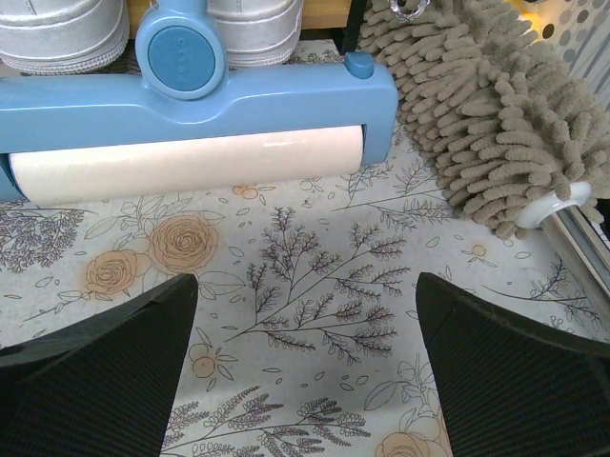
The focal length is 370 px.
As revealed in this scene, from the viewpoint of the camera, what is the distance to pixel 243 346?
7.04 inches

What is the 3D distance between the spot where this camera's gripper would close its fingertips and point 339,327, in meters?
0.05

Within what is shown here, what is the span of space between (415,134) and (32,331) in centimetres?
24.5

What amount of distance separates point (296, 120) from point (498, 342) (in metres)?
0.15

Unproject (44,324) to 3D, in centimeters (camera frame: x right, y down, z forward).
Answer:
(-12.5, 4.3, 17.5)

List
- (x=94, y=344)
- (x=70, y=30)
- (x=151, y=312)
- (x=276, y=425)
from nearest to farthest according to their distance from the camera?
(x=94, y=344) → (x=151, y=312) → (x=276, y=425) → (x=70, y=30)

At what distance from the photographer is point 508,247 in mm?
222

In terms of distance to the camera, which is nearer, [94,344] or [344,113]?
[94,344]

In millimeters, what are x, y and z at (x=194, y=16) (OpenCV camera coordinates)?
(-46, -91, 153)

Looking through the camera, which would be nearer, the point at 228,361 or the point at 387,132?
the point at 228,361

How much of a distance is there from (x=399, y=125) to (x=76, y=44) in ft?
0.66

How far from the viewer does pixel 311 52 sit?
0.29m

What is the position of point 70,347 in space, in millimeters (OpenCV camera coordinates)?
(-49, 24, 75)

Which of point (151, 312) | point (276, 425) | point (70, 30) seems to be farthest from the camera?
point (70, 30)

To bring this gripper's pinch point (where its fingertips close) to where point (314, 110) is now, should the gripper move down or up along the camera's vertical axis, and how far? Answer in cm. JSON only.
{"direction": "up", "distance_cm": 8.2}

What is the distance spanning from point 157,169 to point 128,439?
0.14 meters

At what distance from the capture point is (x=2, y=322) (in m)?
0.17

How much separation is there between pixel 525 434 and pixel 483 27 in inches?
9.18

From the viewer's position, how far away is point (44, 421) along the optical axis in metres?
0.06

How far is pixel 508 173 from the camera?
0.19 metres

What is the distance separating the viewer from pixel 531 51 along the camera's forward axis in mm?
212

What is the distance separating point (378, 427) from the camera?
0.17 m

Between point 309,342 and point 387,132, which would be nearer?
point 309,342

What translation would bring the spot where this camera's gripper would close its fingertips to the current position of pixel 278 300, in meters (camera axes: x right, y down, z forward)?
(-0.014, 0.016, 0.043)

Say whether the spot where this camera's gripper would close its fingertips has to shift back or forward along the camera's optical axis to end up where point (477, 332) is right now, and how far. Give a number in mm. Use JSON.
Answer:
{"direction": "back", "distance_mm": 54}

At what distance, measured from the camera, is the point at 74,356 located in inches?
2.82

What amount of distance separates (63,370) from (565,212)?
0.23m
